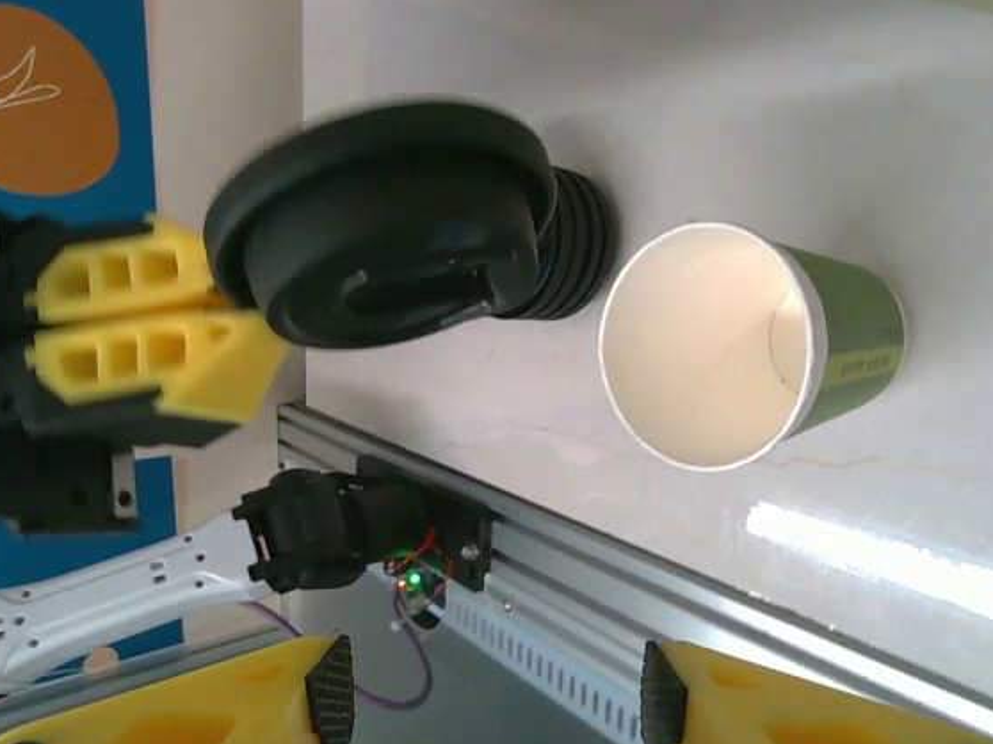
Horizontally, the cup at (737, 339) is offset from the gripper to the right.
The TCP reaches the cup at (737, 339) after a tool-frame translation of 0.111 m right, 0.039 m down and 0.236 m forward.
